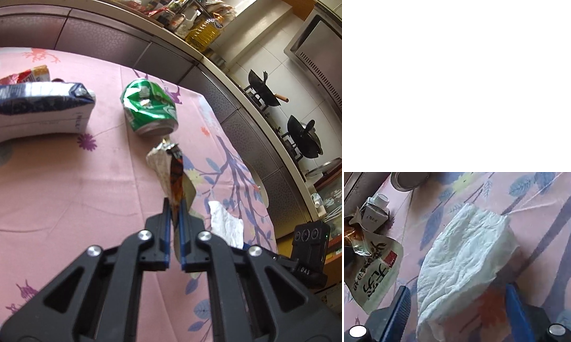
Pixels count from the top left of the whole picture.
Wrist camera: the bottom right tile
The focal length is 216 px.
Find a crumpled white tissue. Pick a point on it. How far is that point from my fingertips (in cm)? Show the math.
Where the fingertips would meet: at (458, 296), depth ~ 12.9 cm
Crumpled white tissue: at (465, 257), depth ~ 14.0 cm
Ahead = object depth - fingertip depth = 14.0 - 12.9 = 1.1 cm
Right of the fingertips ~ 0.4 cm
Down from the fingertips ~ -2.3 cm
Total distance = sqrt(ahead**2 + right**2 + down**2) = sqrt(1.1**2 + 0.4**2 + (-2.3)**2) = 2.6 cm
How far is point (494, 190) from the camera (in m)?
0.18
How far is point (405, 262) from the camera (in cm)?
25.4
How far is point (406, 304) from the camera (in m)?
0.12
